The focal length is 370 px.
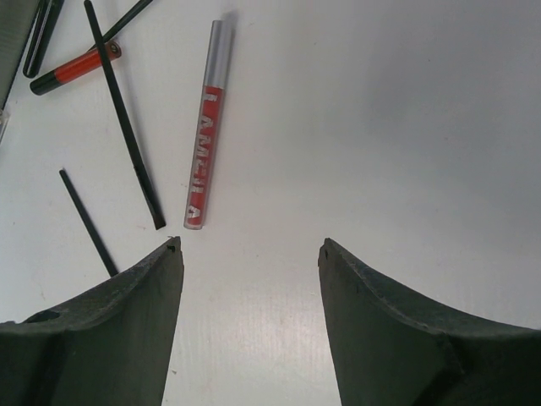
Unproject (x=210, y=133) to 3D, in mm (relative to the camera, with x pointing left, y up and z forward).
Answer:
(39, 45, 234)

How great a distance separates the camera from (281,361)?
23.1cm

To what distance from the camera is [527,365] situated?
0.043m

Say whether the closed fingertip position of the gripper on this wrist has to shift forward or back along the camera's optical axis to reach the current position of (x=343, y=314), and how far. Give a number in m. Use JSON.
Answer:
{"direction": "back", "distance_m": 0.040}

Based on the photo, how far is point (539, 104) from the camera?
0.534 ft

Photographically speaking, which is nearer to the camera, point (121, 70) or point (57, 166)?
point (121, 70)

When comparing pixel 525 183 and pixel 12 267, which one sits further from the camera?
pixel 12 267

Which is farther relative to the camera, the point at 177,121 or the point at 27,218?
the point at 27,218

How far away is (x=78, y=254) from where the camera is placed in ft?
1.037

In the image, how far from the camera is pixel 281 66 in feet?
0.708

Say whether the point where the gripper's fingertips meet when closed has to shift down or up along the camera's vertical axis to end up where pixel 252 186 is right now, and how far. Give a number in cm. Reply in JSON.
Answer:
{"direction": "up", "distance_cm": 2.7}

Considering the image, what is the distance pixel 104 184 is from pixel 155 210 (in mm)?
63

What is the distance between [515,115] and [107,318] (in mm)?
183

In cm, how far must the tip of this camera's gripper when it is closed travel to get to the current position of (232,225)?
9.2

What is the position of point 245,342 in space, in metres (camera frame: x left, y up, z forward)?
(0.017, -0.093, 0.242)

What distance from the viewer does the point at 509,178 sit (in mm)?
170

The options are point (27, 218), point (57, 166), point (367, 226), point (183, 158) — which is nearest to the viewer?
point (367, 226)

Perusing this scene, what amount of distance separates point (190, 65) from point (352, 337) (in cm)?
20.9

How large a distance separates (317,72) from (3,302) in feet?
1.336

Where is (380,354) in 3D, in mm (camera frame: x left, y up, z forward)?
(-24, -33, 79)

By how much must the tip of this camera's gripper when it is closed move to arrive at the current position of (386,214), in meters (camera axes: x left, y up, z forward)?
(-0.069, 0.011, 0.046)

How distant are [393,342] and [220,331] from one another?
0.198 meters

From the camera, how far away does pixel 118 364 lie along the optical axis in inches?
2.96

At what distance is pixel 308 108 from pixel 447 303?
0.416ft

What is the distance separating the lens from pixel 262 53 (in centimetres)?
22.1

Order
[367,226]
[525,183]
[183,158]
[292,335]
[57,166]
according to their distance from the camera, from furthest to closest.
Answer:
1. [57,166]
2. [183,158]
3. [292,335]
4. [367,226]
5. [525,183]

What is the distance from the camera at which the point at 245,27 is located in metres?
0.225
